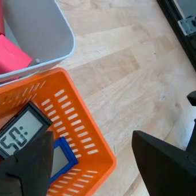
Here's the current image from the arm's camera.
Prompt: Find the left/right offset of the small digital clock @ (17, 136) relative to the tips of the gripper.
Response: Around 0.068 metres to the left.

Prompt: Report the distance the small digital clock @ (17, 136) lies ahead of the fingertips along the gripper's heading.
Response: 0.067 metres ahead.

